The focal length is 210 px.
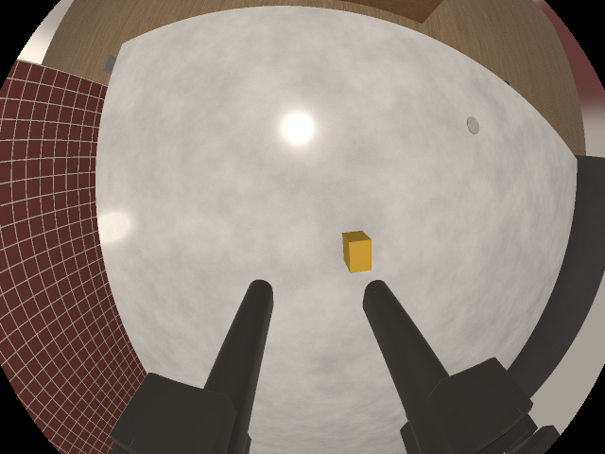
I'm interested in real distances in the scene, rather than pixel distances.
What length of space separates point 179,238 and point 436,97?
1.001 ft

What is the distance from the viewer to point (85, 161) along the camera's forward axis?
242 millimetres

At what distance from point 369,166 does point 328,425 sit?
0.468 metres

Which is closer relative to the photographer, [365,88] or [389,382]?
[365,88]

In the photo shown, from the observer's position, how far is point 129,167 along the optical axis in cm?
16.8

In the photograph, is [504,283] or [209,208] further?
[504,283]

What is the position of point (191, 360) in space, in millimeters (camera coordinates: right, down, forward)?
(-166, 199, 231)

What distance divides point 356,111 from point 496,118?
0.201m

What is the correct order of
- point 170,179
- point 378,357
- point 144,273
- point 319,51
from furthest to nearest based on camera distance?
point 378,357
point 144,273
point 170,179
point 319,51

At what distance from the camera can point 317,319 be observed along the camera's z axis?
208mm

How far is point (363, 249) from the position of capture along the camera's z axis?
15.8cm

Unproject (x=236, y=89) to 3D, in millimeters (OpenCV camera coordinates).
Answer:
(-60, -127, 154)

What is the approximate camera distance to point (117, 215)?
0.592ft

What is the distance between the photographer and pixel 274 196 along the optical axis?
17.8 cm

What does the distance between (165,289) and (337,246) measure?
204 millimetres

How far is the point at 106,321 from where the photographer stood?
309 mm

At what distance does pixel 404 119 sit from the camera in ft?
0.525
